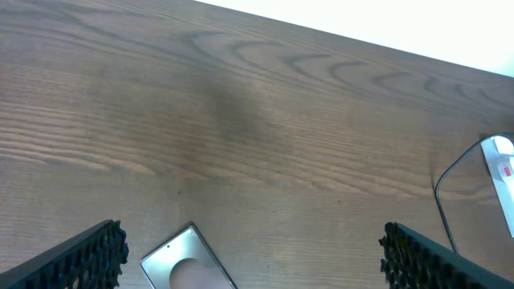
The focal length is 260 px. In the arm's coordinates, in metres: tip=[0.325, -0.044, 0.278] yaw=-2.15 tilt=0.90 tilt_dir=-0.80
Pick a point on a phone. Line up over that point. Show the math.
Phone: pixel (182, 266)
Going straight down, the gripper lands at: (201, 252)
Offset right in the picture ≈ -0.022 m
Offset up in the picture ≈ -0.016 m
Picture right, in the arm's axes = (cos(yaw), sin(yaw)) = (cos(-2.15), sin(-2.15)) = (-0.547, -0.837)
Picture up, in the arm's axes = (-sin(yaw), cos(yaw)) = (0.837, -0.547)
Move = offset right × picture right + offset up × picture up = -0.022 × (-0.547, -0.837) + (-0.016) × (0.837, -0.547) = (-0.001, 0.027) m
Target = tip + move = (0.325, -0.044) + (-0.001, 0.027) = (0.324, -0.017) m
Length of the move = √((-0.001)² + 0.027²) = 0.027 m
Lined up to begin with (within 0.02 m)? 0.027 ≥ 0.02, so no
